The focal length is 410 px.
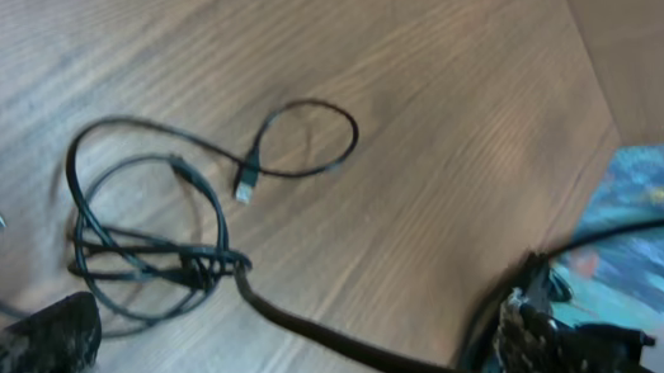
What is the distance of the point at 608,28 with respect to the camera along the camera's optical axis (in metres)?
0.742

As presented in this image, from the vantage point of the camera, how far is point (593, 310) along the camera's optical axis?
117.7cm

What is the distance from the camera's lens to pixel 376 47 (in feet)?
1.495

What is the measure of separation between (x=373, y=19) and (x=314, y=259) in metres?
0.271

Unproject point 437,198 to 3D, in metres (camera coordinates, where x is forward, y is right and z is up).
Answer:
(0.500, 0.124, -0.014)

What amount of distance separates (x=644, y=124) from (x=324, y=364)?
0.779m

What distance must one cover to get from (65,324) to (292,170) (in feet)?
0.999

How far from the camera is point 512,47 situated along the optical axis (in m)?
0.626

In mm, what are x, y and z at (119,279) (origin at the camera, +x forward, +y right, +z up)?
(289, -153, -67)

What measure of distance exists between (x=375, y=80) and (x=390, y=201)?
5.22 inches

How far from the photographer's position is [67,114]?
27.4 cm

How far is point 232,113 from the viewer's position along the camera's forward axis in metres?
0.349

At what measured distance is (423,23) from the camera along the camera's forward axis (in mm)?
508

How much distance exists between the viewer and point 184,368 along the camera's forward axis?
31.2 cm

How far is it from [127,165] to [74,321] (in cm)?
23.8

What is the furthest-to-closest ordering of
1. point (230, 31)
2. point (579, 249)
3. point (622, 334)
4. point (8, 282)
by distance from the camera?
1. point (579, 249)
2. point (622, 334)
3. point (230, 31)
4. point (8, 282)

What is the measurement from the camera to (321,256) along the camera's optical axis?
1.294 ft

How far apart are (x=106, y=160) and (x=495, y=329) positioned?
0.478 metres

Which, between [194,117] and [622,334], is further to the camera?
[622,334]

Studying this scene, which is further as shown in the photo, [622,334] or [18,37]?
[622,334]

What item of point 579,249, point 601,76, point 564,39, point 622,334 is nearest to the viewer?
point 622,334

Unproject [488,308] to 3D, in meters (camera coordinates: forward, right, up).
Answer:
(0.544, 0.198, -0.156)
